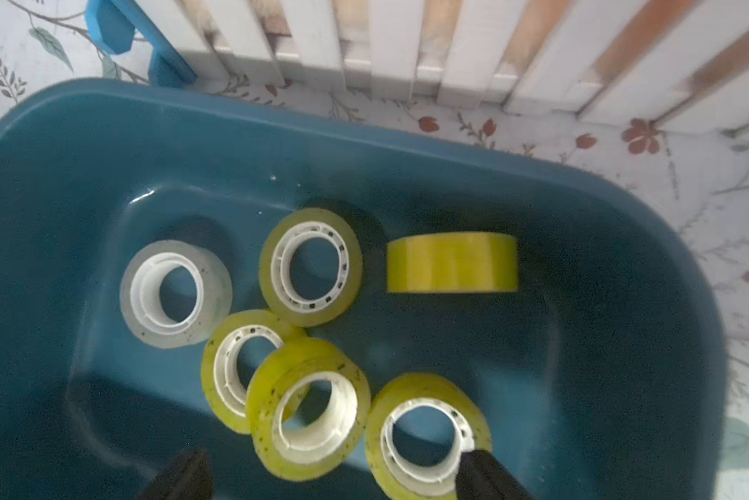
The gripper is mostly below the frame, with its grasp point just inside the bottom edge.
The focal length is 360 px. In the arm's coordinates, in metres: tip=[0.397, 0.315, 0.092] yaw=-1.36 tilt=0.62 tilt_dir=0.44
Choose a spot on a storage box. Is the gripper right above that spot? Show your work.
Storage box: pixel (34, 241)
Going straight down, the gripper lands at: (354, 419)
Error right in the image ≈ -0.134 m
Error up in the image ≈ 0.067 m
Image right, in the arm's axes = (cos(yaw), sin(yaw)) = (cos(-1.36), sin(-1.36)) = (0.209, -0.978)
Image up, in the arm's axes = (-sin(yaw), cos(yaw)) = (0.978, 0.209)
Move = error right · image right + error up · image up = -0.134 · (0.209, -0.978) + 0.067 · (0.978, 0.209) = (0.038, 0.145) m
Target = tip + move = (0.397, 0.315) + (0.038, 0.145) = (0.435, 0.460) m
Distance to move = √(0.038² + 0.145²) = 0.150 m
Lined up (within 0.02 m)? 0.150 ≥ 0.02, so no
